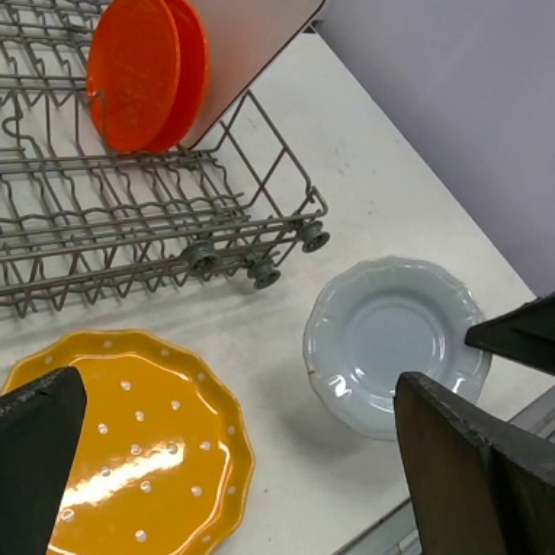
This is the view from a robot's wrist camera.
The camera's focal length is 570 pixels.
As the image shows it, is the grey plate seen at (388,317) left or right of the orange plate seen at (156,491)?
Answer: right
Which direction on screen, down or up, brings the orange plate seen at (156,491) to the grey plate seen at (388,317)?
Answer: up
